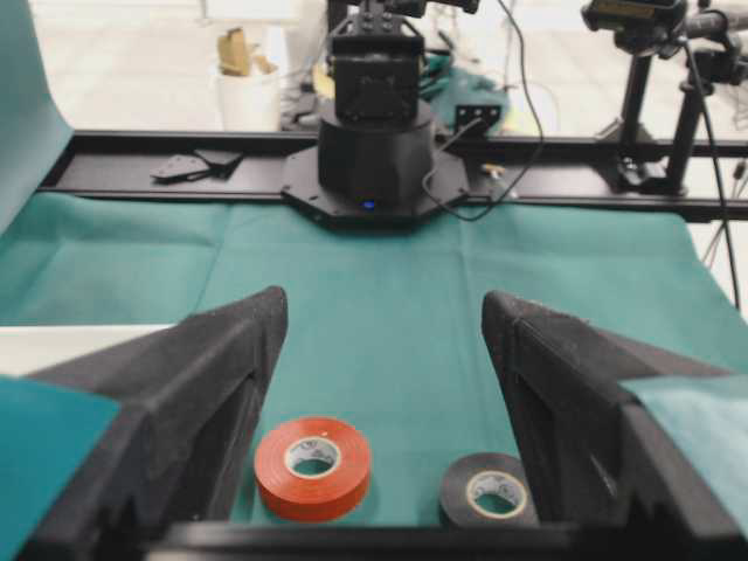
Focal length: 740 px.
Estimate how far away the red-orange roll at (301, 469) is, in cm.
46.7
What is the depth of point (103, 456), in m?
0.089
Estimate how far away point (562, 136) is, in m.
0.955
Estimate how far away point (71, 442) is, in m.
0.091
